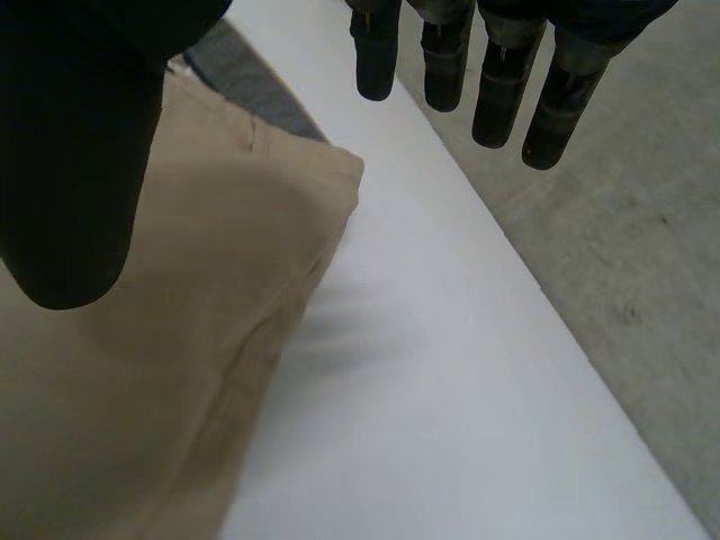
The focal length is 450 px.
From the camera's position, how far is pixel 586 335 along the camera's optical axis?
58.2 cm

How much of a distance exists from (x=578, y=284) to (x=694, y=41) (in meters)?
0.308

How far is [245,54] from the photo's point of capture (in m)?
0.347

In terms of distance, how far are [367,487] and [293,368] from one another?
0.076 m

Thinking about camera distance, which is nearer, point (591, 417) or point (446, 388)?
point (446, 388)

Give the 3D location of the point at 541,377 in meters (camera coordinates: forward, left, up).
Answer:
(0.451, -0.190, -0.114)

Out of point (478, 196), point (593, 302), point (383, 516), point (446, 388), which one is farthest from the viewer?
point (478, 196)

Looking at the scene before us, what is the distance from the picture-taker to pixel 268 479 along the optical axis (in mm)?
208

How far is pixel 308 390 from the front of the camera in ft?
0.831

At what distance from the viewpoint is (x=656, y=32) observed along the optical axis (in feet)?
1.730

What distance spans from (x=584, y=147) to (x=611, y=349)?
264 millimetres

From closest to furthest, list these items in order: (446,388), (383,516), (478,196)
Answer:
(383,516) → (446,388) → (478,196)

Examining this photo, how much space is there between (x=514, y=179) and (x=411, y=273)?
33.1cm

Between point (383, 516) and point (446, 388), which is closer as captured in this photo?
point (383, 516)

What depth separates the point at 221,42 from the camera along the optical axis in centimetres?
34.0

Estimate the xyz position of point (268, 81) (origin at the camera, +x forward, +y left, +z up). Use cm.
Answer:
(35.5, 7.1, 14.9)

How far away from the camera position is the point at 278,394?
240mm

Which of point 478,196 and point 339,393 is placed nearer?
point 339,393

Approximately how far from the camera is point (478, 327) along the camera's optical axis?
0.427 metres

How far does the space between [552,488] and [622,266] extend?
1.075 feet

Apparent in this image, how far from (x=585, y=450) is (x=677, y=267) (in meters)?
0.255

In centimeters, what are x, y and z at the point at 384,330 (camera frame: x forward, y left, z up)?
(33.0, -2.1, -4.7)

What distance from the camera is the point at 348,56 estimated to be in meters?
0.657
